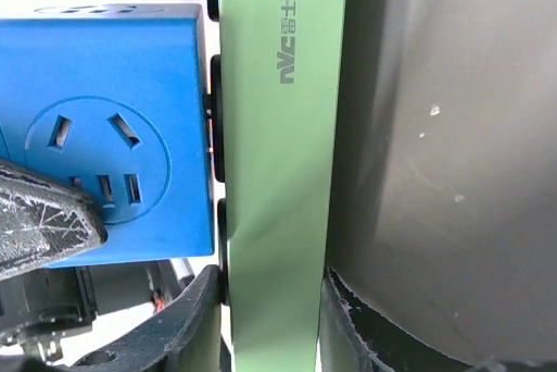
Filling the blank in 'the blue cube socket located at [79, 94] is to the ___ of the green socket strip located at [281, 0]', which word makes it true, right or left?

left

If a robot told to pick up whichever of the green socket strip located at [281, 0] or the blue cube socket located at [79, 94] is on the left grabbed the wrong one, which did it grab?

the green socket strip

